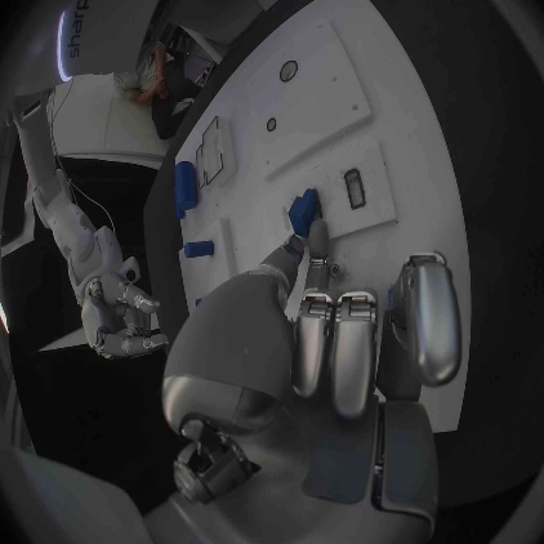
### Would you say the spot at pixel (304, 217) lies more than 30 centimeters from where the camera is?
No.

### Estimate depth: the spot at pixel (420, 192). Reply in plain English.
Seen from the camera, the spot at pixel (420, 192) lies at a depth of 9.2 centimeters.

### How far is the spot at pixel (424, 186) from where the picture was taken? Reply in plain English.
Looking through the camera, the spot at pixel (424, 186) is about 8.9 centimeters away.

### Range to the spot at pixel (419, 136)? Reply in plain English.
In camera coordinates, the spot at pixel (419, 136) has a depth of 8.5 centimeters.

